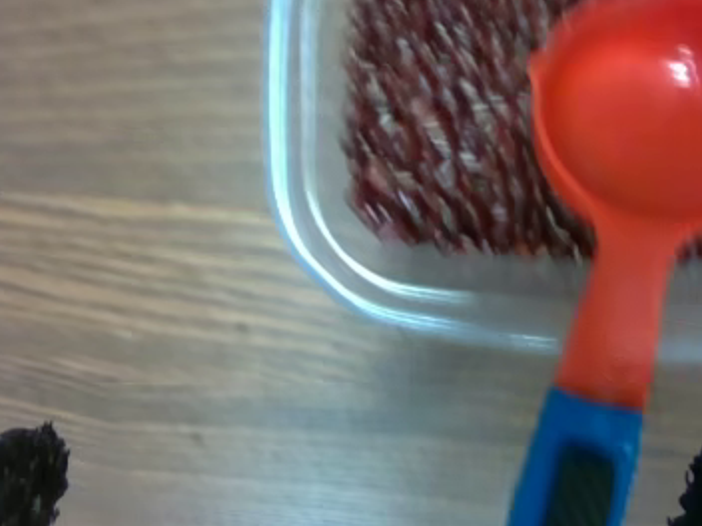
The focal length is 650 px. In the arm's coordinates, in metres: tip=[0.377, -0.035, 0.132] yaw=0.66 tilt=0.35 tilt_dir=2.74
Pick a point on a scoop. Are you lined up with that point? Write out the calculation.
Scoop: pixel (677, 122)
Spot straight below the gripper: (452, 279)
Gap right in the picture ≈ 0.060 m
Gap up in the picture ≈ 0.053 m
Picture right, in the arm's axes = (cos(yaw), sin(yaw)) = (cos(0.66), sin(0.66)) = (0.790, 0.613)
Picture up, in the arm's axes = (-sin(yaw), cos(yaw)) = (-0.613, 0.790)
Move = gap right · picture right + gap up · picture up = 0.060 · (0.790, 0.613) + 0.053 · (-0.613, 0.790) = (0.015, 0.079) m
Goal = tip + move = (0.377, -0.035) + (0.015, 0.079) = (0.392, 0.044) m
Distance to move = √(0.015² + 0.079²) = 0.080 m
Lined up (within 0.02 m)? 0.080 ≥ 0.02, so no
